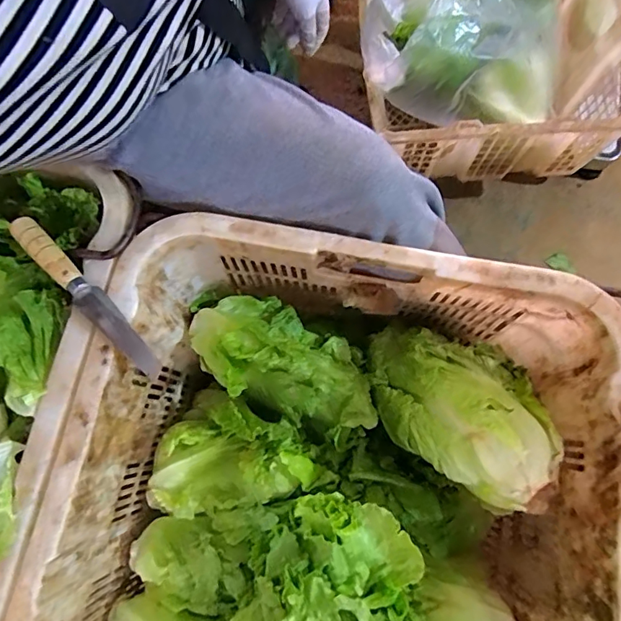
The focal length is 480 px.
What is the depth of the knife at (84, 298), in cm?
44.3
